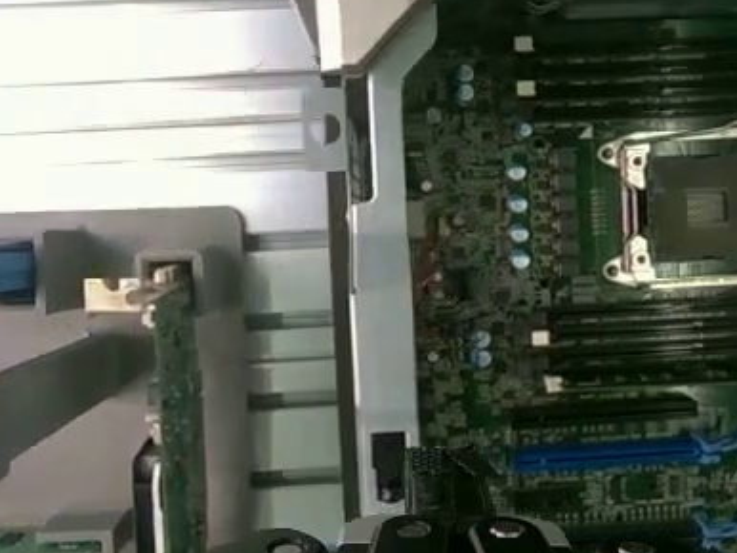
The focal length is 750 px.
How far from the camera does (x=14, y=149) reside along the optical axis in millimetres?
380

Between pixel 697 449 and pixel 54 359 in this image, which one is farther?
pixel 697 449

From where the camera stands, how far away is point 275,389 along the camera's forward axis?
384mm

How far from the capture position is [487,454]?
36.4cm

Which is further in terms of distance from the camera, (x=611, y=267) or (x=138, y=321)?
(x=138, y=321)

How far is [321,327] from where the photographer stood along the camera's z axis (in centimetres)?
38.2

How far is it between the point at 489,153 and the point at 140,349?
0.643ft

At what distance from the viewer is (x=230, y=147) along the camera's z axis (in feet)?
1.232

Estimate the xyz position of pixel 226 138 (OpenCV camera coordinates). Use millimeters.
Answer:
(-70, -69, 375)

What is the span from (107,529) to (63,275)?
0.394ft

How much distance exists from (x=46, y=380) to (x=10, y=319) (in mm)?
95

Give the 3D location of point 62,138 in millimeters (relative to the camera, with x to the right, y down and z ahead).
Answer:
(-152, -69, 378)

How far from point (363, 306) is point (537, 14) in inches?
7.40

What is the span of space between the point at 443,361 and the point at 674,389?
113 millimetres

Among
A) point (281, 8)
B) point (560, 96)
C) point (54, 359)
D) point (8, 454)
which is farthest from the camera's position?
point (281, 8)

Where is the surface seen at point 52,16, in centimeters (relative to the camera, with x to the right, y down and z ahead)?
(-15.6, -12.9, 37.4)

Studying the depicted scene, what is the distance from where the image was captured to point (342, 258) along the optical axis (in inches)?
14.19

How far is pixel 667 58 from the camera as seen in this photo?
1.129 feet

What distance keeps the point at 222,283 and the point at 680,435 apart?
0.766 feet

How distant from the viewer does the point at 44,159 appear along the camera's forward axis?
1.245 ft

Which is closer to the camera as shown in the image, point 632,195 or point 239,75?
point 632,195

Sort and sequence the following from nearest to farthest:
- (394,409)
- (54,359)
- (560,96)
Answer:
1. (394,409)
2. (54,359)
3. (560,96)

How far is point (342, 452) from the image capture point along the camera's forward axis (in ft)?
1.216
